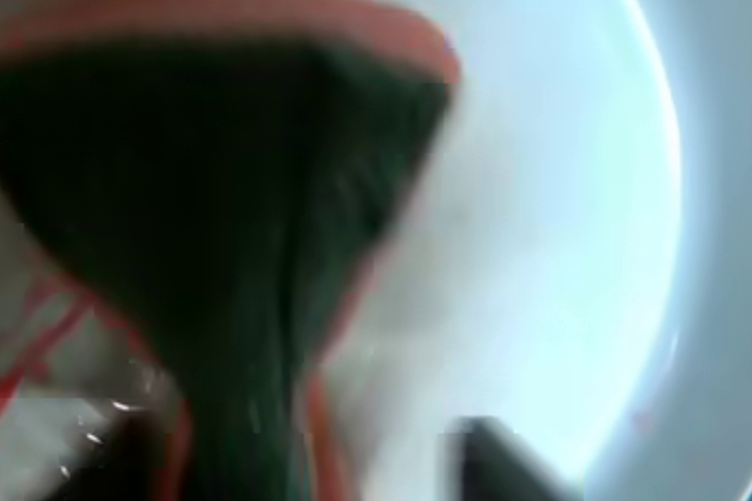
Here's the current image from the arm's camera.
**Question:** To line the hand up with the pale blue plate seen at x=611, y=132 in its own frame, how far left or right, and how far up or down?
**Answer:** Move 4.5 centimeters to the right and 3.6 centimeters up.

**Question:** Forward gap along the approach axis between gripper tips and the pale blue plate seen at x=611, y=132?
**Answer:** Looks like 2.6 centimeters.

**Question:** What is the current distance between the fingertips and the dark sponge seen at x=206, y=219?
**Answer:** Distance is 4.0 centimeters.

